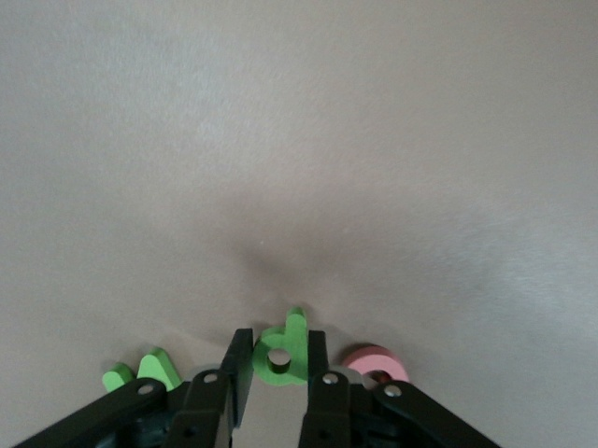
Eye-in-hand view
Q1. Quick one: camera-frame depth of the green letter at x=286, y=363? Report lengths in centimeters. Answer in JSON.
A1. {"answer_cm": 16.6}

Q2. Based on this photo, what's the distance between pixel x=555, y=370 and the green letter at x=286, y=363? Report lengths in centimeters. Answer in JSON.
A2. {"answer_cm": 13.0}

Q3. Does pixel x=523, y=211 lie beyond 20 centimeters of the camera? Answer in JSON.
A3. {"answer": false}

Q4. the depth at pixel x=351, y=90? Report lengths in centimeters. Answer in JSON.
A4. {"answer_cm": 15.5}

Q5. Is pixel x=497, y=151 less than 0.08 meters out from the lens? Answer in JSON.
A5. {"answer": false}

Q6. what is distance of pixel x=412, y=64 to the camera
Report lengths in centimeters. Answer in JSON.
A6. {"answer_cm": 15.4}

